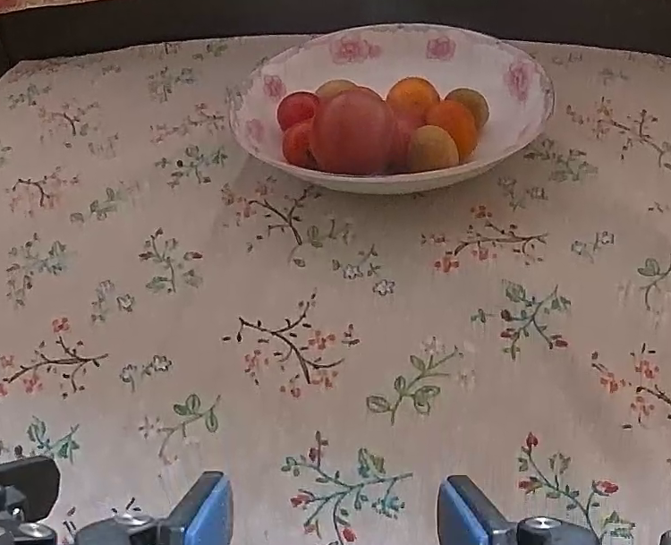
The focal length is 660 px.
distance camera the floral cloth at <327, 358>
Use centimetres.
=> 27.9cm
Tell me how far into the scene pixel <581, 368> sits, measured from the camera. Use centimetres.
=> 25.5cm
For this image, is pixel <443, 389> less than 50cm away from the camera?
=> Yep
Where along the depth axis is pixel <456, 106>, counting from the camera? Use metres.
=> 0.343m
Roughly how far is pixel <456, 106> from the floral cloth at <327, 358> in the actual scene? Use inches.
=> 6.1in
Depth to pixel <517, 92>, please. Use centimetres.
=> 38.1cm
